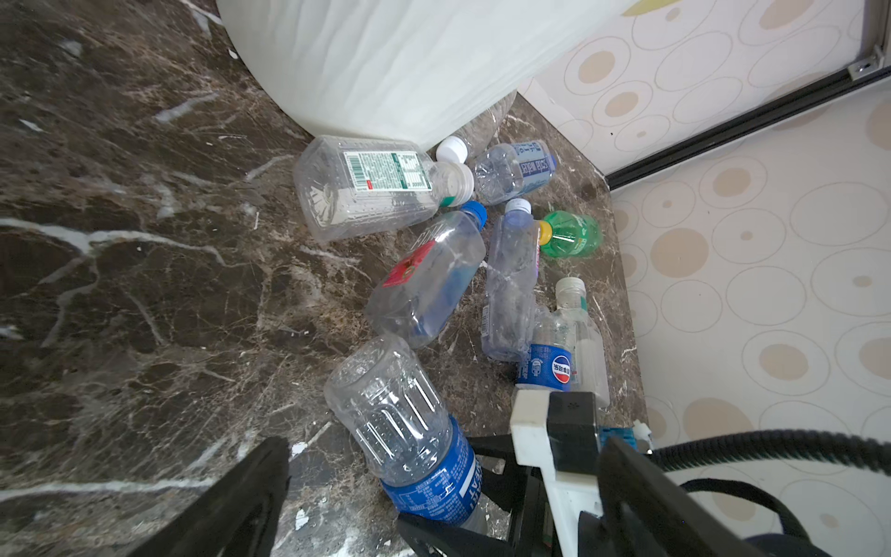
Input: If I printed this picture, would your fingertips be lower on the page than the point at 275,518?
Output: No.
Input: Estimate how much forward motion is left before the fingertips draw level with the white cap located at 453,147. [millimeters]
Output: Approximately 294 mm.
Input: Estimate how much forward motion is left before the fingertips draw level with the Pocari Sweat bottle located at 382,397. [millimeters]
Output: Approximately 80 mm.
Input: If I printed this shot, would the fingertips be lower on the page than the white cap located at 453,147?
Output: Yes.
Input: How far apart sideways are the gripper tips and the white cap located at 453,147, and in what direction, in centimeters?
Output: Right 1.7 cm.
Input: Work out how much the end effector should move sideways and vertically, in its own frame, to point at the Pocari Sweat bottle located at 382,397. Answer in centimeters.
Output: Left 3.5 cm, down 6.0 cm.
